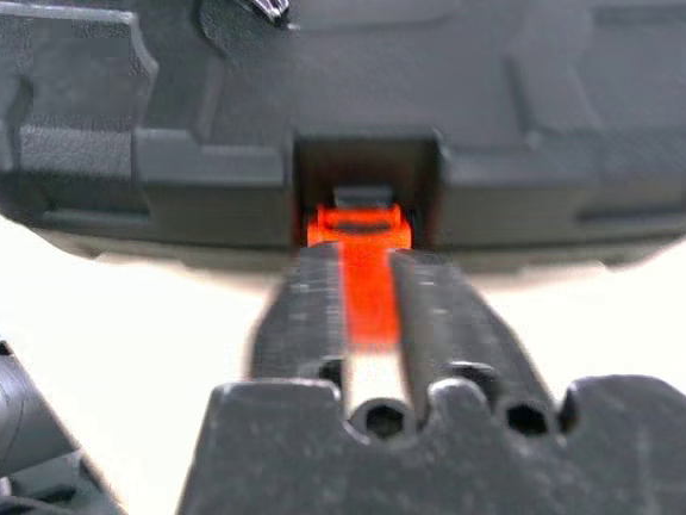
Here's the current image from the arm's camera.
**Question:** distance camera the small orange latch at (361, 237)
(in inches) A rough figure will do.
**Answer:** 5

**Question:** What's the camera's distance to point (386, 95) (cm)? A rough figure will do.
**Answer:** 12

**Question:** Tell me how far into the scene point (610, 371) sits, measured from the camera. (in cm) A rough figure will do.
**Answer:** 15

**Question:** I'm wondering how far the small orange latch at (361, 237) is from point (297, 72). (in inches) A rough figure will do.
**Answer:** 2

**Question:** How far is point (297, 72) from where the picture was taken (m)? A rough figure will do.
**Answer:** 0.13

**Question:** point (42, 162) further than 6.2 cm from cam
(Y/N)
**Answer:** Y

